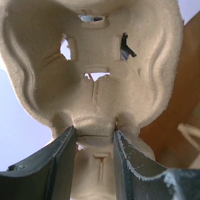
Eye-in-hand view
In the comparison between point 34,19 and point 94,139, the closer to the camera is point 34,19.
The estimated depth of point 89,73 from the camera is 148 millimetres.
Out of point 34,60 and the cup carrier at pixel 88,50, the one further from the camera is the cup carrier at pixel 88,50.
Comparing point 46,133 with point 169,194, the object at greater depth is point 46,133.
The segment joining point 169,194 and the cup carrier at pixel 88,50 has a length of 118 millimetres.
distance from point 34,60 to point 6,155 is roughly 604 millimetres
